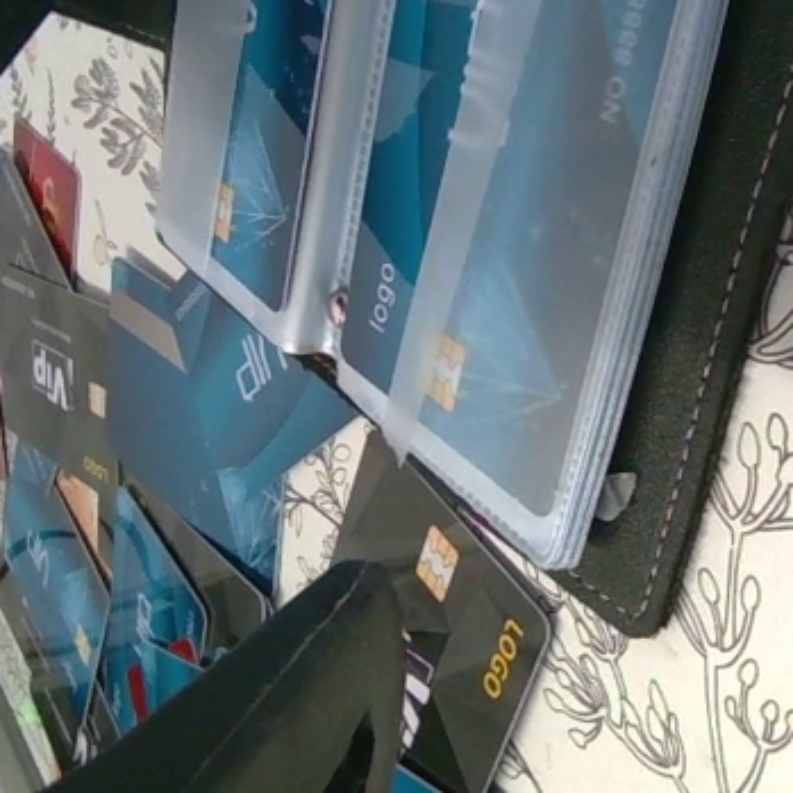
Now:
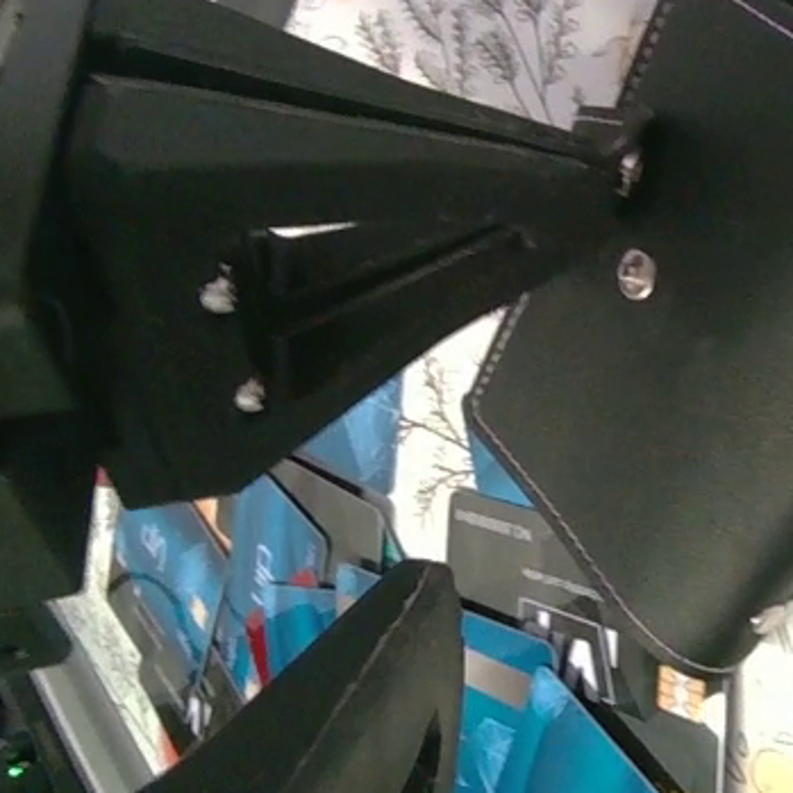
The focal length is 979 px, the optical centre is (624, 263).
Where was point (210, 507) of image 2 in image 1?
[91, 529]
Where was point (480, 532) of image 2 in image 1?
hidden
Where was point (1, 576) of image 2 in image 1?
moved
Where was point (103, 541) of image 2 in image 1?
out of view
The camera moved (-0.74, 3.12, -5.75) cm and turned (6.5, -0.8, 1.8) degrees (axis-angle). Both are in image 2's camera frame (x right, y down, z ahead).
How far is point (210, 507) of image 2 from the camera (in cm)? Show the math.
In image 1: (91, 529)
Lens distortion: small
With the camera's turn undone = (91, 529) rotated by (-6.5, 0.8, -1.8) degrees = (99, 667)
Shift in y = 667 − 507 = 160 px
Pixels from centre = 667 − 263 = 404 px
Depth = (focal length × move down − pixels from centre × move ahead) ÷ shift = (979 × 3.12 − 404 × (-5.75)) ÷ 160 = (3054.48 − (-2323)) ÷ 160 = 5377.48 ÷ 160 = 33.6 cm
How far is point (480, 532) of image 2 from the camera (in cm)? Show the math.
In image 1: hidden, so can't triangulate
Depth ≈ 23.0 cm
